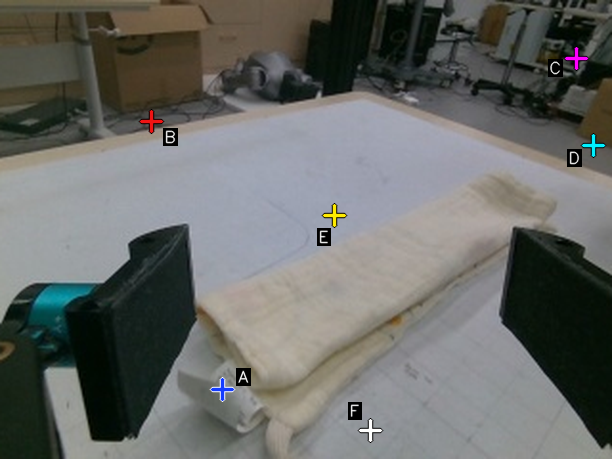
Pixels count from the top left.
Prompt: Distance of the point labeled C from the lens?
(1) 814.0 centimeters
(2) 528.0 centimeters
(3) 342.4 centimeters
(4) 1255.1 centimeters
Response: (3) 342.4 centimeters

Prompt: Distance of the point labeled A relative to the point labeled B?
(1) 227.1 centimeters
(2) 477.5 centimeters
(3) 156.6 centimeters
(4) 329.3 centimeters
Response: (1) 227.1 centimeters

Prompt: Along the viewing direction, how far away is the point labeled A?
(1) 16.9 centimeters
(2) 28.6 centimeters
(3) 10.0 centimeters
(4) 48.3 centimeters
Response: (1) 16.9 centimeters

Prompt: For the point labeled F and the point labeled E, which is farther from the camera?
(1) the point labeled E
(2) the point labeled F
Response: (1) the point labeled E

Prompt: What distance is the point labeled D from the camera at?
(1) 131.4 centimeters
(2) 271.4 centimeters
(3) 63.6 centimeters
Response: (2) 271.4 centimeters

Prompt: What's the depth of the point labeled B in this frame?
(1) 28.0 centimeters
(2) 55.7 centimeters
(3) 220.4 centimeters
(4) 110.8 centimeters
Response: (3) 220.4 centimeters

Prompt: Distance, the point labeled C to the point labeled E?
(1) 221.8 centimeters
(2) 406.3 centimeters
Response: (2) 406.3 centimeters

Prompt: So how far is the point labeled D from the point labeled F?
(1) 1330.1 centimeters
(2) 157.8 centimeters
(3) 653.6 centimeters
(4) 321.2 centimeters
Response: (4) 321.2 centimeters

